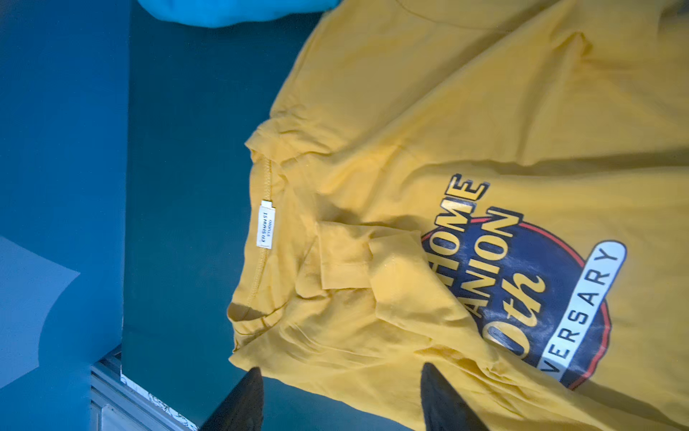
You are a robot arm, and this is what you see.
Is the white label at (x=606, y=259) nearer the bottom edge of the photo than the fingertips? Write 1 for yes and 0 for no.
0

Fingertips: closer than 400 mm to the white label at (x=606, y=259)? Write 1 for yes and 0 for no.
1

